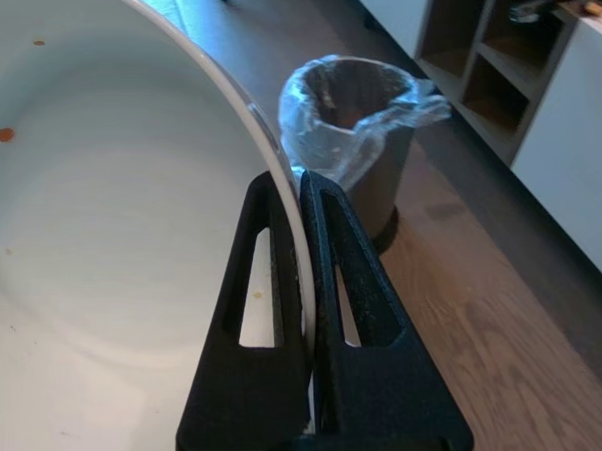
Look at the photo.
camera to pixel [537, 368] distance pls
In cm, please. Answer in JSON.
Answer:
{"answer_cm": 88.5}
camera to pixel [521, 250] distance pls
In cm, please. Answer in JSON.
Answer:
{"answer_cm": 103.3}
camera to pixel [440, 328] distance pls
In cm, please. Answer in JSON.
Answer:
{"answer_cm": 91.5}
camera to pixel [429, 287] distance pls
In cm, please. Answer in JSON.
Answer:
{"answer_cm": 96.5}
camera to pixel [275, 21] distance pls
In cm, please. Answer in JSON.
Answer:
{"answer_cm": 152.2}
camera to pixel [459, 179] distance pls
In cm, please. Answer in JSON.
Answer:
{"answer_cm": 115.1}
